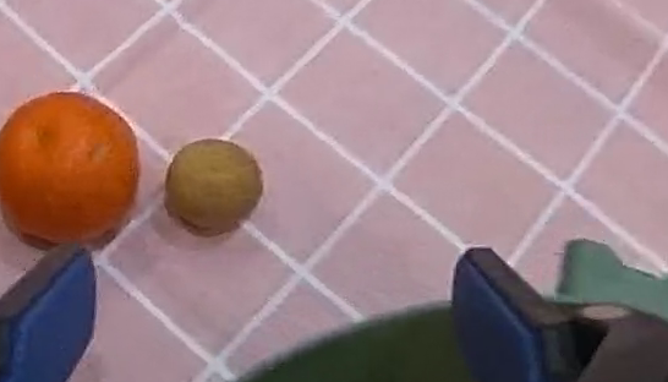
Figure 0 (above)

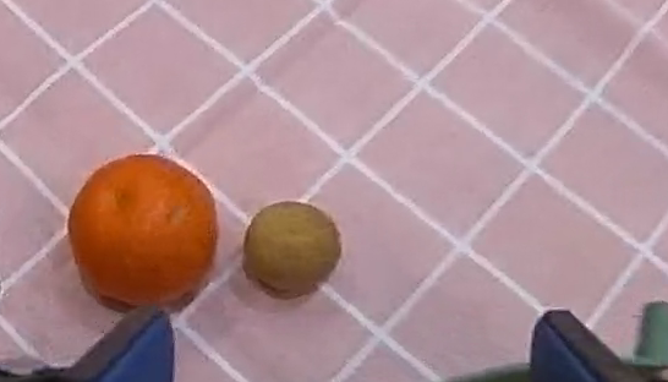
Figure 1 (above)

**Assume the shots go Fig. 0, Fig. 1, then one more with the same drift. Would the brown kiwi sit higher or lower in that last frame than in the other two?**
lower

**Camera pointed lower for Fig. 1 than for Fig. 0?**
no

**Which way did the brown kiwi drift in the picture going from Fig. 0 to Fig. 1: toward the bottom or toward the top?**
toward the bottom

